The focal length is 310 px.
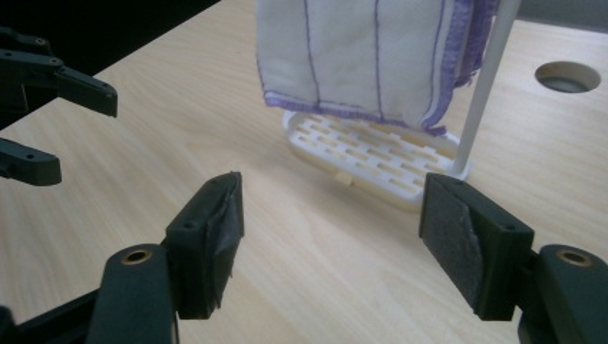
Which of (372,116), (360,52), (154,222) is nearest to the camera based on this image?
(360,52)

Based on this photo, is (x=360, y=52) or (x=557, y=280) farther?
(x=360, y=52)

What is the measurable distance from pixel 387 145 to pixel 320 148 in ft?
0.190

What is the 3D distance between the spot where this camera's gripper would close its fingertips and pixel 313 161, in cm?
17.1

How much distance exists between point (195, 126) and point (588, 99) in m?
0.379

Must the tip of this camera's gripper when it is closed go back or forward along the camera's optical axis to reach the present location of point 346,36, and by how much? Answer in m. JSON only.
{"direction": "forward", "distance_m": 0.059}

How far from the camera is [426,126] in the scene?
0.576 ft

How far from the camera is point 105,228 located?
0.284 meters

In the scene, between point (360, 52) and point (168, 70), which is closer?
point (360, 52)

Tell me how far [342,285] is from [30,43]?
0.893ft

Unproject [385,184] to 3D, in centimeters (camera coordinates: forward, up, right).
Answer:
(23.8, -0.9, 6.2)

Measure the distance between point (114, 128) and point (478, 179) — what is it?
401mm

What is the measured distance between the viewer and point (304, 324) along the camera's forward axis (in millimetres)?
200

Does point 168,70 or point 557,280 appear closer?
point 557,280

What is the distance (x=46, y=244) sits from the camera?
0.285m

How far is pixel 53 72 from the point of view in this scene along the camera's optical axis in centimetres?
21.3

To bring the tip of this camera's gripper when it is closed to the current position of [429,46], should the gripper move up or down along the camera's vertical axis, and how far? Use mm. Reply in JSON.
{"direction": "up", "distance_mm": 66}

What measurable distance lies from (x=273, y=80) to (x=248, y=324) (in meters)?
0.166

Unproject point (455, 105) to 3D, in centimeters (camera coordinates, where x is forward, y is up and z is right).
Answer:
(29.6, 6.4, 14.5)

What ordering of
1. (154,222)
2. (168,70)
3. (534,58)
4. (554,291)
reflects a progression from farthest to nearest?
(168,70), (534,58), (154,222), (554,291)

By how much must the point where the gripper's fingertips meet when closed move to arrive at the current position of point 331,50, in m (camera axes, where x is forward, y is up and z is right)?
(0.069, 0.077, 0.008)

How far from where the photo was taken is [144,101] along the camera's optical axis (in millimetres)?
410

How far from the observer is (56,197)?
324mm

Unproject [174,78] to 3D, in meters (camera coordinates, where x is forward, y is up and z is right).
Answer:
(0.432, 0.131, -0.180)

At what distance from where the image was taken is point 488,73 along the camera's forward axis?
157mm

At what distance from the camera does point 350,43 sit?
0.567 ft

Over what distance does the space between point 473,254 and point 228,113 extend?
0.322 meters
